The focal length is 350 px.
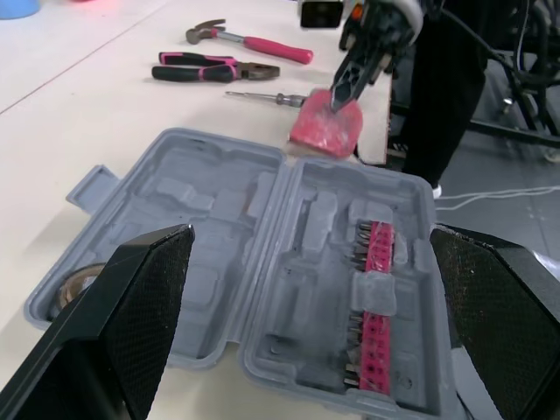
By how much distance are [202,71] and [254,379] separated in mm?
355

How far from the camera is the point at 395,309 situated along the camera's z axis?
214 mm

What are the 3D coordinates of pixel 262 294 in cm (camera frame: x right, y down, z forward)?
(-1.1, 5.5, 21.4)

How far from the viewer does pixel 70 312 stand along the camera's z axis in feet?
0.195

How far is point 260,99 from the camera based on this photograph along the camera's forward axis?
1.329 ft

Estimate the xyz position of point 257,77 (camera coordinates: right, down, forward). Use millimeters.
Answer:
(-29, -162, 431)

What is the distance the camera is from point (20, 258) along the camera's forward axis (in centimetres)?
23.4

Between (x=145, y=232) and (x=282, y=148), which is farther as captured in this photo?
(x=282, y=148)

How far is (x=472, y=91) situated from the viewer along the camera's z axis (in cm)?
95.0

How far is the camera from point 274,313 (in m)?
0.214

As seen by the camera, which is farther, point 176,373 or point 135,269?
point 176,373

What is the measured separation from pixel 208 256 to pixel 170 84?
0.853ft

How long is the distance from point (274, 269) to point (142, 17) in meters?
0.511

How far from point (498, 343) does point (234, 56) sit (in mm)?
477

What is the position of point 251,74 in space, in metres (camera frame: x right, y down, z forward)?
(-0.036, -0.164, 0.426)

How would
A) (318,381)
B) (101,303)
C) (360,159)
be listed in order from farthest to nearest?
(360,159), (318,381), (101,303)

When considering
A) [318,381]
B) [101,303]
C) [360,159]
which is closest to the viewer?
[101,303]

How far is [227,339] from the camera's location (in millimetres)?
194

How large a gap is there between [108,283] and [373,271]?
0.644 ft

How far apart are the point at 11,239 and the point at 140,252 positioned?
9.38 inches

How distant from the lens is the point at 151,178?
29.1cm

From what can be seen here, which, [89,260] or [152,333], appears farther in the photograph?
[89,260]

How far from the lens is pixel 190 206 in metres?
0.268
